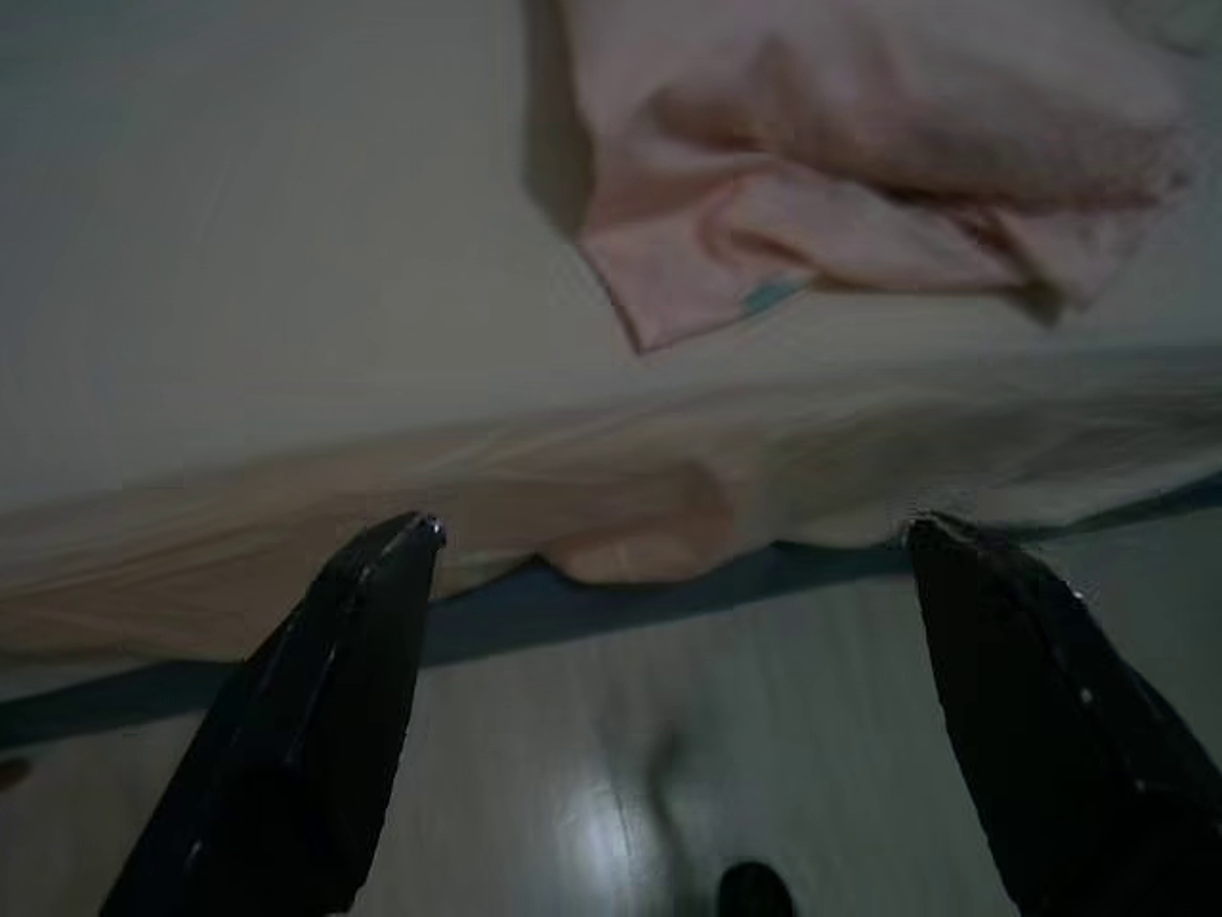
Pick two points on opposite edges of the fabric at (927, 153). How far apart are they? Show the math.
Real span ≈ 33.0 cm
Opposite edges: (596, 175), (1181, 137)
Span in the image = √((1181 − 596)² + (175 − 137)²) = 586 px
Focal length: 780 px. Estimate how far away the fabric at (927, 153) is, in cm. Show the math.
Depth = focal length × real span ÷ span in the image = 780 × 33.0 ÷ 586 = 43.9 cm
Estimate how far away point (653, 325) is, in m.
0.39
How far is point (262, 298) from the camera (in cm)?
37.7
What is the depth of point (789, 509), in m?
0.49
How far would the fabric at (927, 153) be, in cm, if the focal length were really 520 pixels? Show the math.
Depth = focal length × real span ÷ span in the image = 520 × 33.0 ÷ 586 = 29.3 cm
